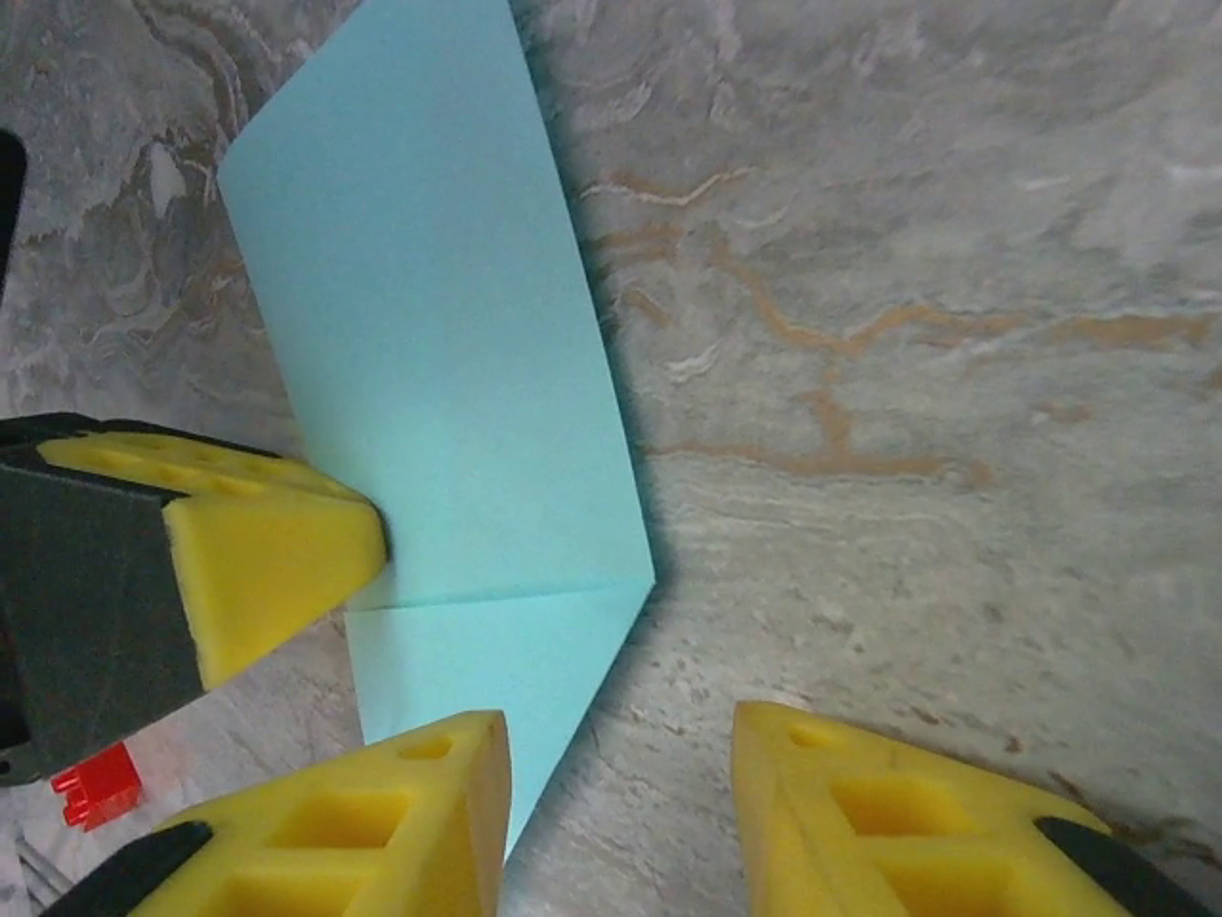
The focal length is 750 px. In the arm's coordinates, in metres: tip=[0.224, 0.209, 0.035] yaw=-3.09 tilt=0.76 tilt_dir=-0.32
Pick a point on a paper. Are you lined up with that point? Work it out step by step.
Paper: at (392, 191)
Going straight down, the gripper lands at: (715, 681)
Gap right in the picture: about -0.066 m
Gap up in the picture: about 0.075 m
Picture right, in the arm's axes = (cos(yaw), sin(yaw)) = (cos(-3.09), sin(-3.09)) = (-0.999, -0.052)
Picture up, in the arm's axes = (-sin(yaw), cos(yaw)) = (0.052, -0.999)
Move = gap right * picture right + gap up * picture up = -0.066 * (-0.999, -0.052) + 0.075 * (0.052, -0.999) = (0.070, -0.071) m
Goal = tip + move = (0.224, 0.209) + (0.070, -0.071) = (0.294, 0.138) m
Length of the move = sqrt(0.070^2 + (-0.071)^2) = 0.100 m
Lined up (within 0.02 m)? 0.100 >= 0.02, so no
